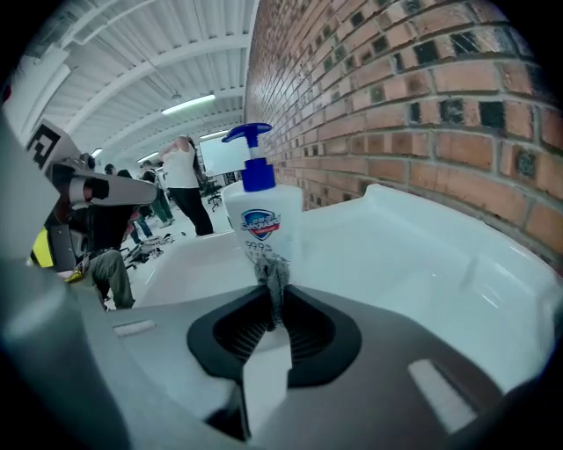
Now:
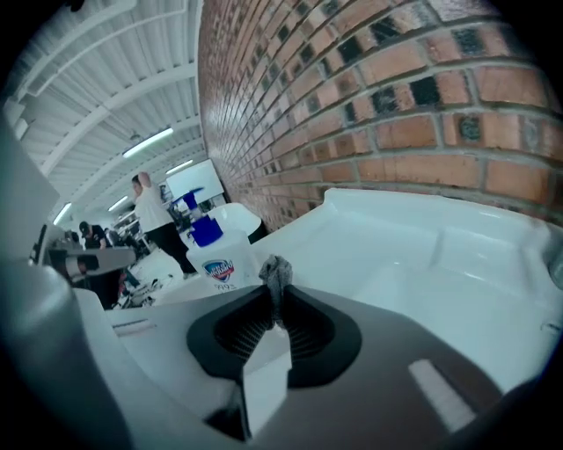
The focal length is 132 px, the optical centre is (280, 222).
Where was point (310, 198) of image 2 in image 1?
[348, 189]
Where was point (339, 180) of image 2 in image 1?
[386, 178]
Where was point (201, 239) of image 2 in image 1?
[250, 183]
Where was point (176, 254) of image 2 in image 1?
[193, 216]
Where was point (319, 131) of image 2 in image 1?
[378, 123]
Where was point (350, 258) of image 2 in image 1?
[385, 257]
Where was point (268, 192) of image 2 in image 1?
[302, 174]
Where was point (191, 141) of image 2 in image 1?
[231, 112]
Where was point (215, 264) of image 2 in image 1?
[259, 215]
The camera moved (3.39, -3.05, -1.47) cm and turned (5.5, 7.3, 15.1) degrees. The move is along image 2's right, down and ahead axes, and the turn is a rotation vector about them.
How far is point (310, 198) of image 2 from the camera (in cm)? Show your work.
Match in image 1: (348, 189)
Lens distortion: small
Without the rotation = (348, 189) rotated by (-5.5, -7.3, -15.1) degrees = (318, 190)
Shift in x = 318 - 310 = 8 px, too small to triangulate
Depth ~ 46.2 cm
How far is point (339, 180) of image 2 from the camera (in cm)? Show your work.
Match in image 1: (386, 178)
Lens distortion: too large to triangulate
Depth ~ 32.0 cm
